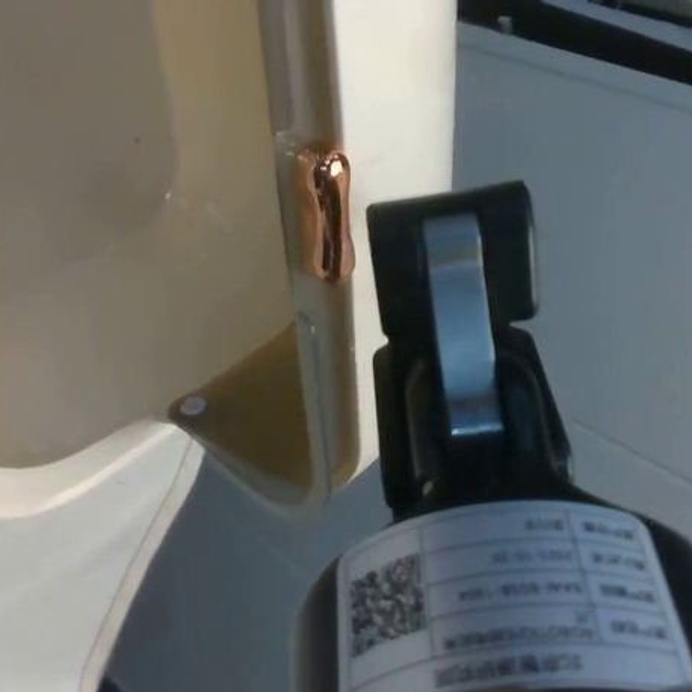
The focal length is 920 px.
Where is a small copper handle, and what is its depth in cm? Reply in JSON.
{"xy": [322, 165], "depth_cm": 25.4}
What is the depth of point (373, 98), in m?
0.256
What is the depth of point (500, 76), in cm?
112.2
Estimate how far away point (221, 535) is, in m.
1.521
